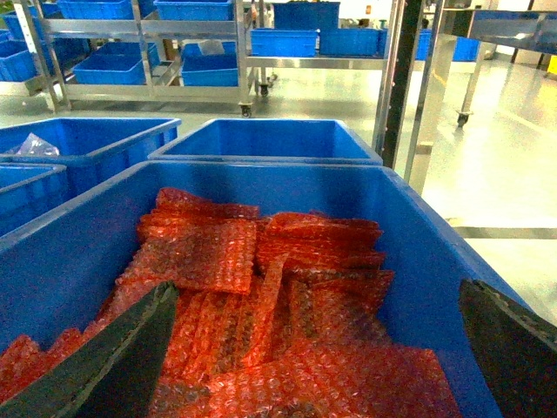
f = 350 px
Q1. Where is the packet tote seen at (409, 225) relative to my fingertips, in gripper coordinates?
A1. Right by 110 millimeters, down by 109 millimeters and forward by 216 millimeters

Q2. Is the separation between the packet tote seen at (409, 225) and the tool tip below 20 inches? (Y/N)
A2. Y

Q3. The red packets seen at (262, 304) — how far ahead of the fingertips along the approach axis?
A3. 158 millimeters

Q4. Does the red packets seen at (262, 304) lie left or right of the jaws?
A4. Left

